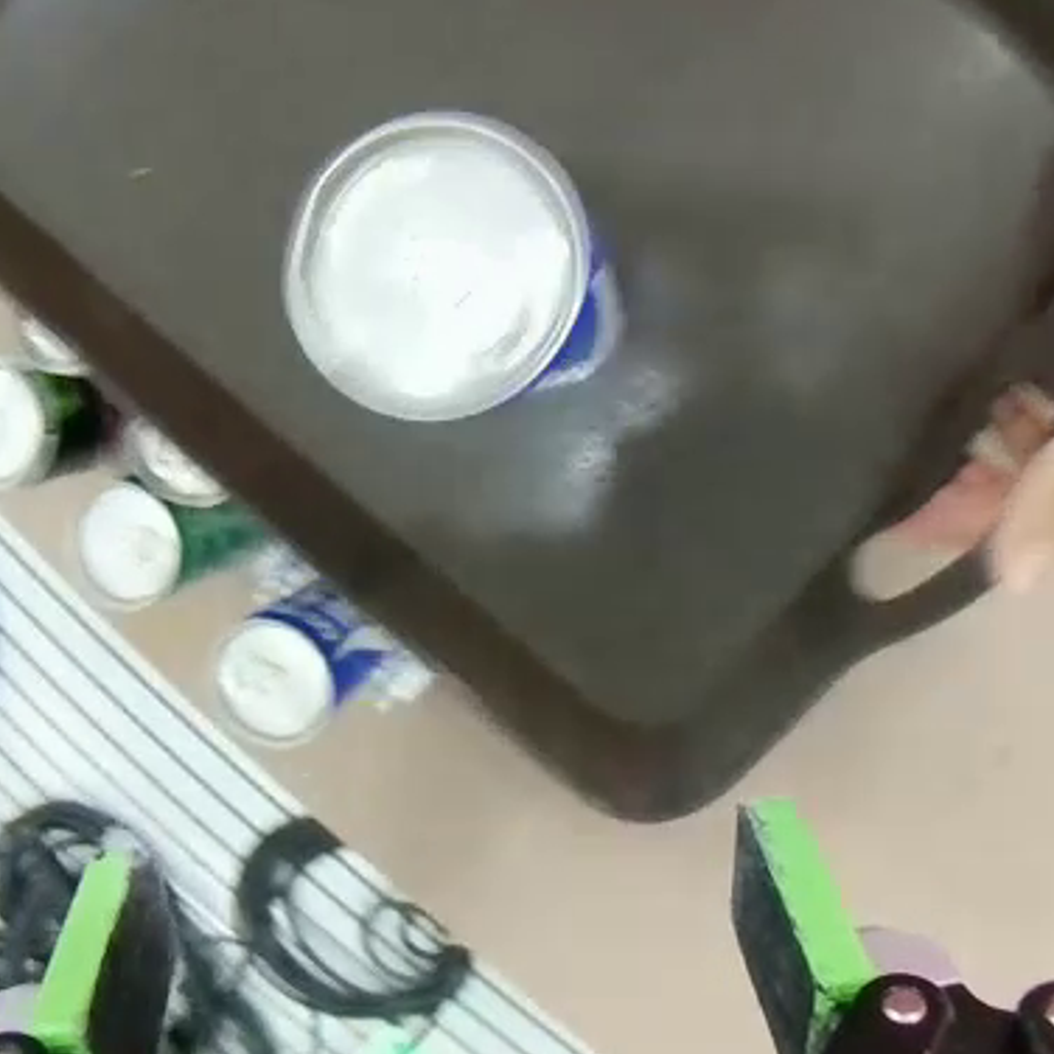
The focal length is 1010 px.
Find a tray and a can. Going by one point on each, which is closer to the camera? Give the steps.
Tray: pixel (867, 149), depth ~ 30.8 cm
Can: pixel (298, 660), depth ~ 37.6 cm
Comparison: 30.8 < 37.6
Answer: tray
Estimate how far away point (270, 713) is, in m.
0.382
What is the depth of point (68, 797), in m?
0.745
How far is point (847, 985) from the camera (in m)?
0.099
